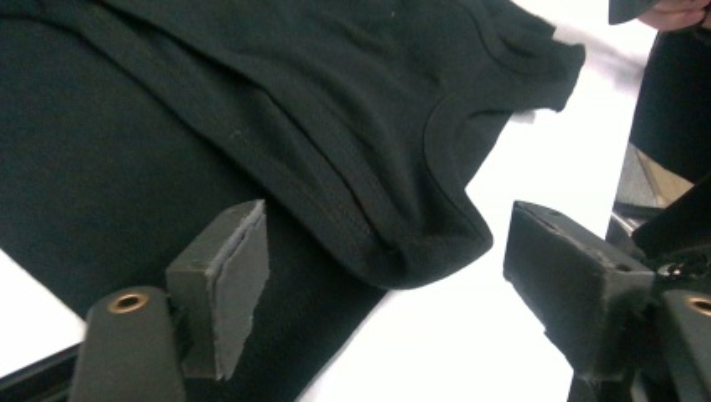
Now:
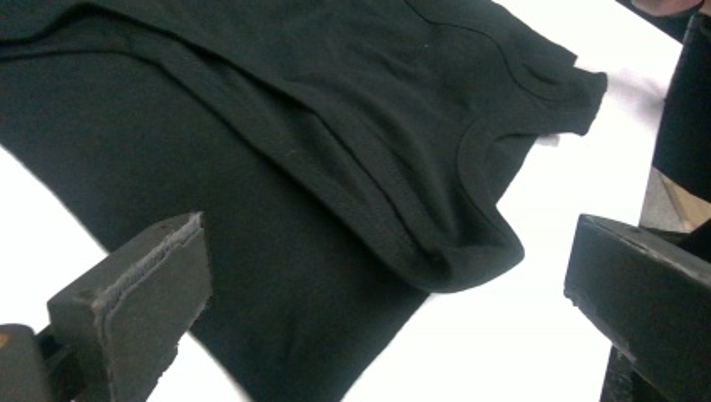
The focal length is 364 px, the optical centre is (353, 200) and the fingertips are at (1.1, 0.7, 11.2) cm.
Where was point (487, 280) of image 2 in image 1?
[449, 274]
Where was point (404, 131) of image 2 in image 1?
[366, 108]
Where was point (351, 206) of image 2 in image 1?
[300, 194]
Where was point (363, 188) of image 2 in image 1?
[314, 173]
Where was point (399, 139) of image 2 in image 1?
[360, 117]
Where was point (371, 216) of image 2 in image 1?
[323, 205]
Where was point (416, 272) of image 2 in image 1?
[372, 266]
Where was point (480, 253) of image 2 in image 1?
[440, 245]
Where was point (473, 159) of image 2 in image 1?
[442, 139]
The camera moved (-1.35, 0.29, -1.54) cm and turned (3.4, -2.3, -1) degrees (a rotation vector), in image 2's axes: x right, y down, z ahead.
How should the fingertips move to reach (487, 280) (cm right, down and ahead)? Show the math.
In image 1: (449, 274)
Lens distortion: small
With the camera's turn undone = (449, 274) rotated by (-3.4, 2.3, 1) degrees = (465, 300)
Parallax in x = 465 - 487 = -22 px
Pixels from centre = 465 - 353 = 112 px
Depth = (focal length * move right - pixels from centre * move ahead) / parallax = (364 * (-1.35) - 112 * (-1.54)) / (-22) = (-491.4 - (-172.48)) / (-22) = -318.92 / (-22) = 14.5 cm
Right of the camera = (x - centre x) * depth / focal length = (487 - 353) * 14.5 / 364 = 5.3 cm
Down from the camera = (y - centre y) * depth / focal length = (280 - 200) * 14.5 / 364 = 3.2 cm
Offset = (right, down, depth) - fingertips = (5.3, 3.2, 14.5) - (1.1, 0.7, 11.2) = (4.2, 2.5, 3.3) cm
Between the fingers? no
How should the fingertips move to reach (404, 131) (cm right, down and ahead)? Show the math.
In image 1: (366, 108)
Lens distortion: small
With the camera's turn undone = (366, 108) rotated by (-3.4, 2.3, 1) degrees = (382, 131)
Parallax in x = 382 - 404 = -22 px
Pixels from centre = 382 - 353 = 29 px
Depth = (focal length * move right - pixels from centre * move ahead) / parallax = (364 * (-1.35) - 29 * (-1.54)) / (-22) = (-491.4 - (-44.66)) / (-22) = -446.74 / (-22) = 20.3 cm
Right of the camera = (x - centre x) * depth / focal length = (404 - 353) * 20.3 / 364 = 2.8 cm
Down from the camera = (y - centre y) * depth / focal length = (131 - 200) * 20.3 / 364 = -3.8 cm
Offset = (right, down, depth) - fingertips = (2.8, -3.8, 20.3) - (1.1, 0.7, 11.2) = (1.7, -4.5, 9.1) cm
Between the fingers? no
